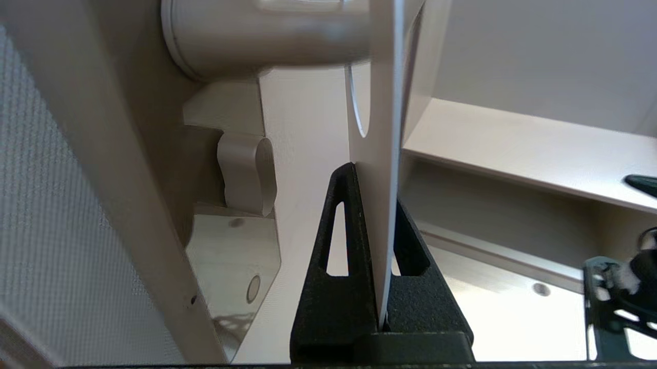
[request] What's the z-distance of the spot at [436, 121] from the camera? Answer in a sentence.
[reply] The spot at [436, 121] appears at a camera distance of 1.31 m.
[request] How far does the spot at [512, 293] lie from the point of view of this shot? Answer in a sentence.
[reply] From the look of it, the spot at [512, 293] is 1.15 m from the camera.
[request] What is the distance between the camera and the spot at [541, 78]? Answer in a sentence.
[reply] In camera coordinates, the spot at [541, 78] has a depth of 1.22 m.
